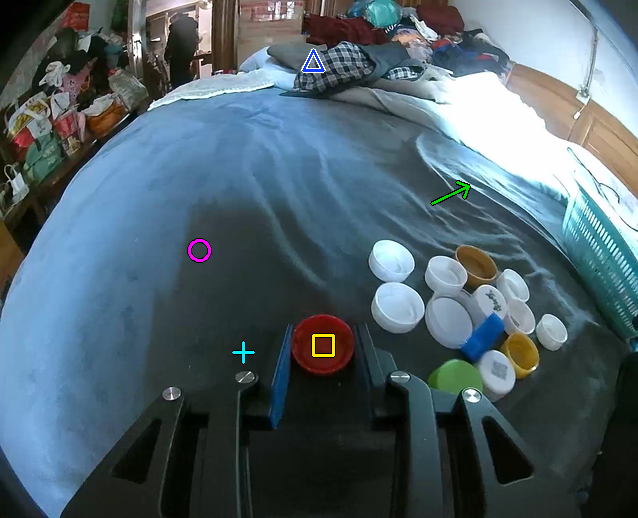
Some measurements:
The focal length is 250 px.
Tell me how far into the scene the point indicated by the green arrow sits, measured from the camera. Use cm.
Approx. 27.5 centimetres.

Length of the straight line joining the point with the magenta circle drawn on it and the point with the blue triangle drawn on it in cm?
Approx. 69.0 centimetres.

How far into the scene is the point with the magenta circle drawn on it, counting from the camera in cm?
Approx. 15.4 centimetres.

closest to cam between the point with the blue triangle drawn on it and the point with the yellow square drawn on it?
The point with the yellow square drawn on it.

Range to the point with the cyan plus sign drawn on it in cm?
Approx. 11.3 centimetres.

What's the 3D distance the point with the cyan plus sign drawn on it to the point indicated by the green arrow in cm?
Approx. 32.8 centimetres.

